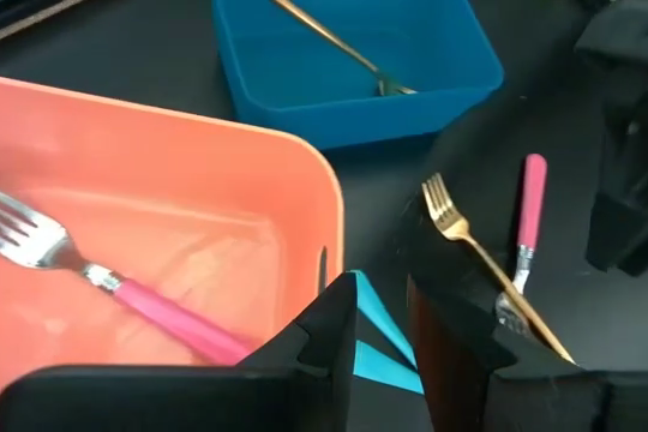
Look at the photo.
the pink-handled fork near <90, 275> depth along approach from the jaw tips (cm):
8.7
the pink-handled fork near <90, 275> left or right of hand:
left
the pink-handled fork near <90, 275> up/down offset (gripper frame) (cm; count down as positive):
4.3
